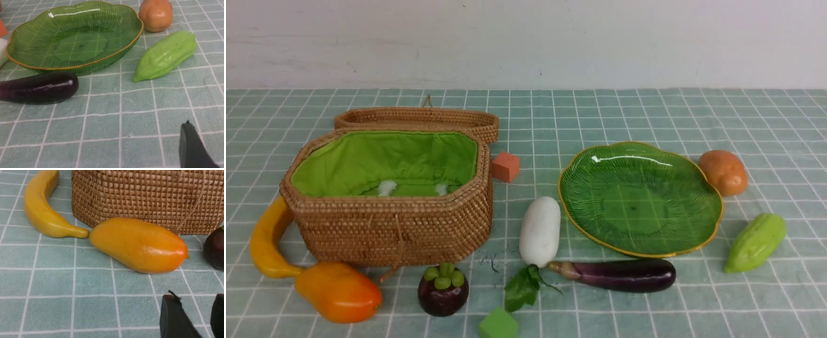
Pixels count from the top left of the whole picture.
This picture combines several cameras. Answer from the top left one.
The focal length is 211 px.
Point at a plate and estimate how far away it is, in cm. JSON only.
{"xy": [75, 28], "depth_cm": 47.4}
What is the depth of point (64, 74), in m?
0.299
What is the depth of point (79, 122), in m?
0.281
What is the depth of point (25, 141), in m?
0.267
